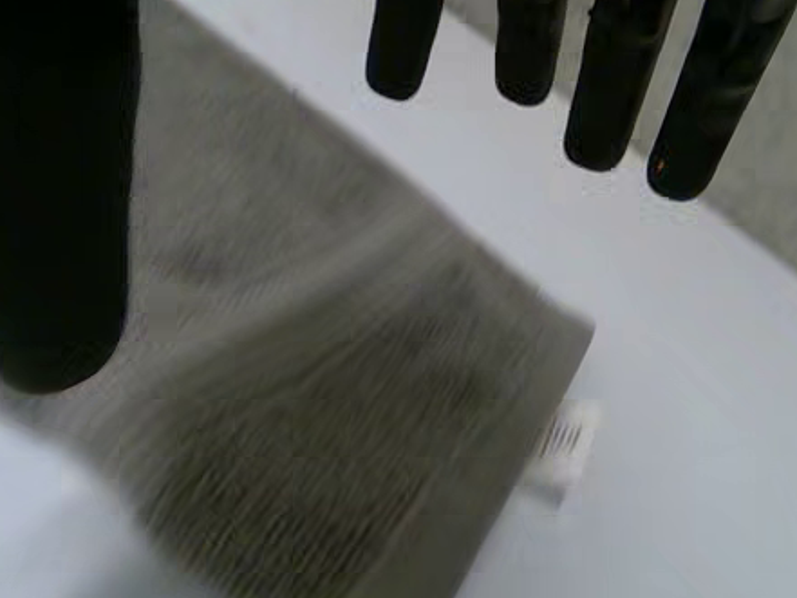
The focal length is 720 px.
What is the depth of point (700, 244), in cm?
52.7
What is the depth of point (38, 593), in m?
0.232
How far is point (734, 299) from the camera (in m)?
0.503
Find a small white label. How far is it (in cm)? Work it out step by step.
Position in the image: (562, 452)
Edges: (544, 435), (588, 457)
Span in pixels = sqrt((588 - 544)**2 + (457 - 435)**2) = 49 px
Actual span ~ 2.7 cm
Depth = focal length * actual span / span in pixels = 720 * 2.7 / 49 = 39.7 cm
